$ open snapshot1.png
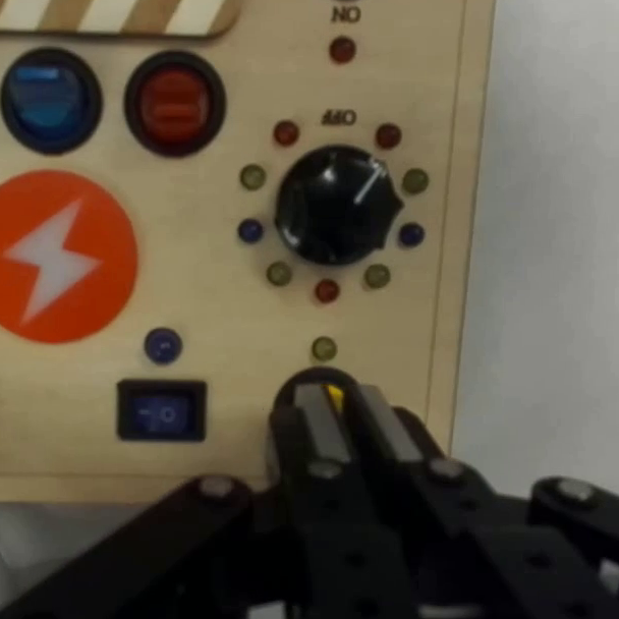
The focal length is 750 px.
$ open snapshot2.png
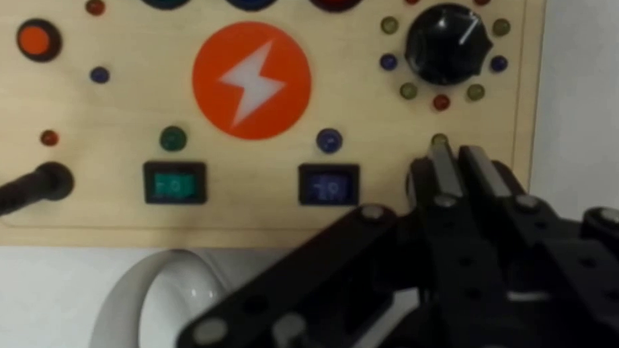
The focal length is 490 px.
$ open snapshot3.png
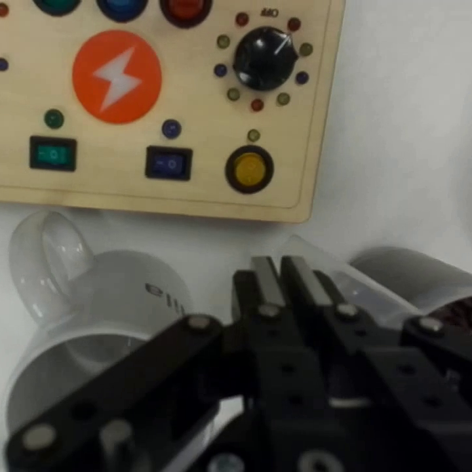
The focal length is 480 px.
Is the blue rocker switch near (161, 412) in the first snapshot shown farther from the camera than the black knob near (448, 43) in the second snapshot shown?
Yes.
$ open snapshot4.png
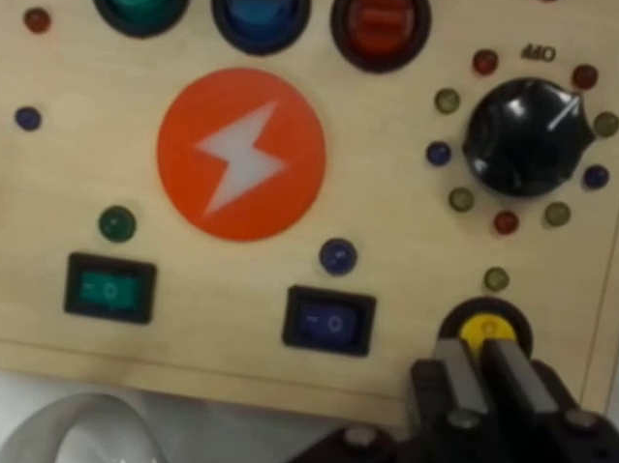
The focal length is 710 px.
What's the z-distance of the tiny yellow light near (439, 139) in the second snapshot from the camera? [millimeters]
168
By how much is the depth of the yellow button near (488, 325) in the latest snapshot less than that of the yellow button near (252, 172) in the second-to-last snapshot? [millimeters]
57
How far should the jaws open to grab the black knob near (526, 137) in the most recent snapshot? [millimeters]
26
